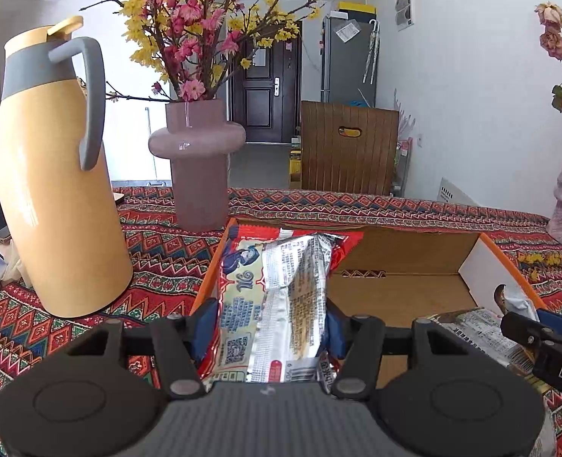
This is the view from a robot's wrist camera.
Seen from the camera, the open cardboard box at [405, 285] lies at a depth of 327 millimeters.
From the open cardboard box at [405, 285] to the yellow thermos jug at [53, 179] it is 402 millimeters.
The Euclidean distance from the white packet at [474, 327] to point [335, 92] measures 2900 millimeters.
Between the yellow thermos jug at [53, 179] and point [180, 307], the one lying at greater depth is point [180, 307].
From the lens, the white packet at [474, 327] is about 205 millimeters away.
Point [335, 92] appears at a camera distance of 2658 millimeters.
